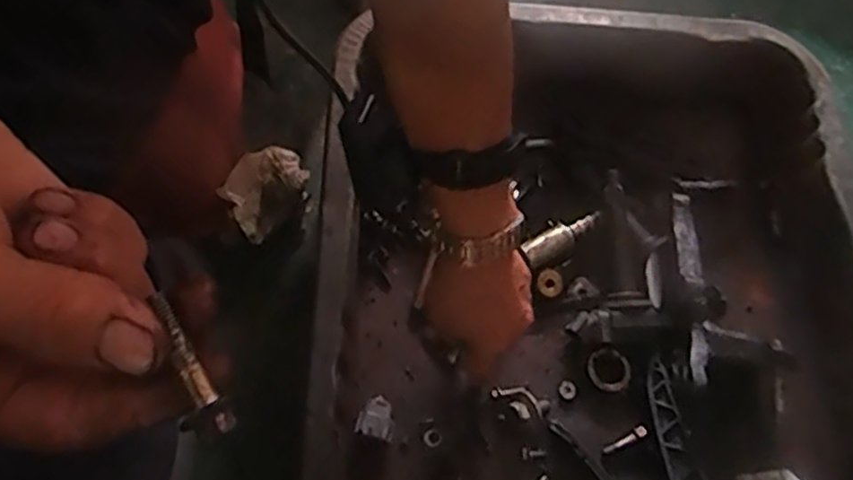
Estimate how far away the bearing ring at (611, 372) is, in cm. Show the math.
Edge pixels: (607, 346), (607, 393)
Physical size: about 3.9 cm
Size in pixels = 393 - 346 = 47 px
Focal length: about 700 px
Depth = focal length * physical size / size in pixels = 700 * 3.9 / 47 = 58.1 cm
